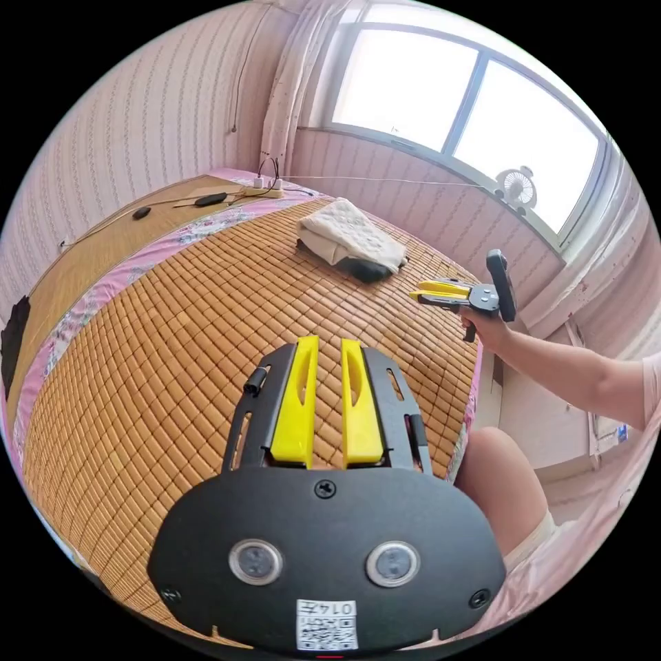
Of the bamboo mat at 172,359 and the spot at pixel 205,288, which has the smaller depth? The bamboo mat at 172,359.
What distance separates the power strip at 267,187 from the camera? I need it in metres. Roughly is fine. 0.78 metres.
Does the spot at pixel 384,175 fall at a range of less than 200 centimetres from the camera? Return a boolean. True
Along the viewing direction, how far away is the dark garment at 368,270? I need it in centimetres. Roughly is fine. 50 centimetres.
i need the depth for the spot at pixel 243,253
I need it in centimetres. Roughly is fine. 51 centimetres.
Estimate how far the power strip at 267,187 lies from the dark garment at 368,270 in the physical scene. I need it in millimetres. 774 millimetres.
